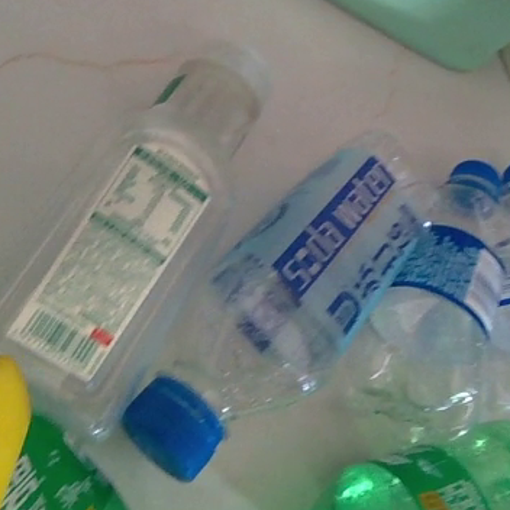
Q: Suppose someone at the camera is told the blue-labelled bottle @ (x=286, y=302) is rightward of the green bottle @ (x=497, y=473). Were they told the truth?
Options: no | yes
A: no
Q: If one person said the blue-labelled bottle @ (x=286, y=302) is left of the green bottle @ (x=497, y=473) and another said the green bottle @ (x=497, y=473) is left of the blue-labelled bottle @ (x=286, y=302), which claim would be right, the second claim or the first claim?
Options: the first claim | the second claim
A: the first claim
